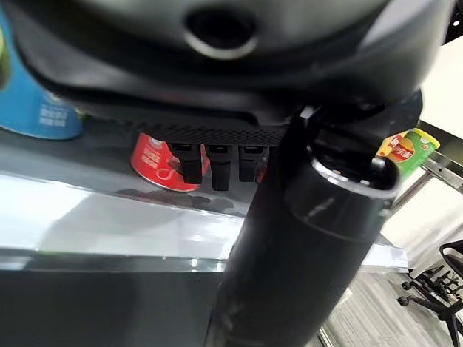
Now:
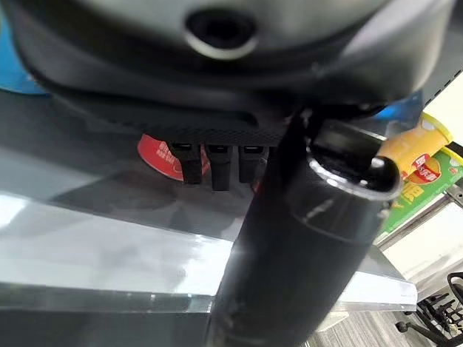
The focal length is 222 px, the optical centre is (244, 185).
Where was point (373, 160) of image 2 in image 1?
on the gripper
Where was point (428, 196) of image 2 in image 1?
[406, 172]
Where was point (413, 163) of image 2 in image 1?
[389, 145]
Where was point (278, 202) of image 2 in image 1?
on the gripper
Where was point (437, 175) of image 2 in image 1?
[411, 152]
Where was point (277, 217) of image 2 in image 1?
on the gripper
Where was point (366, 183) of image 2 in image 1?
on the gripper
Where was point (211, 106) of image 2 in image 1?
on the gripper
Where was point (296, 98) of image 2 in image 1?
on the gripper
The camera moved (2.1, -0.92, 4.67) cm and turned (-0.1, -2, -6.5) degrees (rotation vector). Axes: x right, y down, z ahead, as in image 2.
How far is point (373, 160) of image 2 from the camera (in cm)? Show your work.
In image 1: it moves with the camera, so can't triangulate
Depth by eye ~ 6.1 cm
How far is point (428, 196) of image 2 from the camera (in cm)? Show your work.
In image 1: (406, 172)
Lens distortion: small
Without the rotation = (406, 172) rotated by (0.1, 2, 6.5) degrees = (419, 191)
Disparity in x = 419 - 428 = -9 px, too small to triangulate
Depth by eye ~ 35.3 cm
